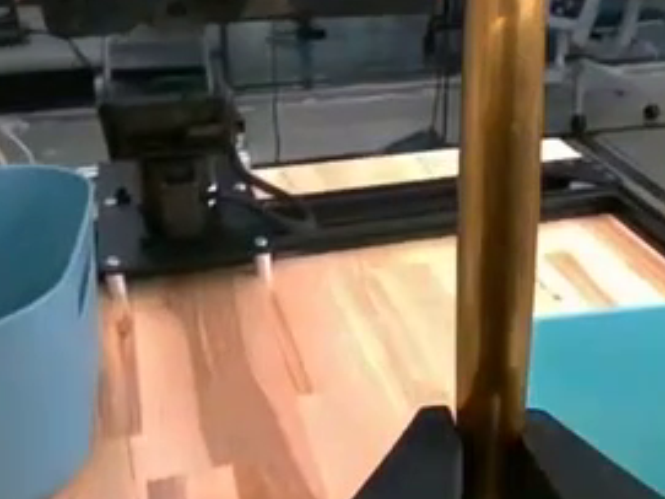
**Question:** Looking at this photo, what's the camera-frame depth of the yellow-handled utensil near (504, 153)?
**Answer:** Close to 86 mm.

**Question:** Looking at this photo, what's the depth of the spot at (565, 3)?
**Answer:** Close to 3243 mm.

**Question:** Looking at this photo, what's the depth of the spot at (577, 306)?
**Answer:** Close to 561 mm.

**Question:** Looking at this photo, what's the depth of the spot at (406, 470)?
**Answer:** Close to 82 mm.

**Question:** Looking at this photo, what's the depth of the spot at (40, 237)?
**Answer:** Close to 506 mm.

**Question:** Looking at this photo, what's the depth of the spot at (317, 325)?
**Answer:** Close to 554 mm.

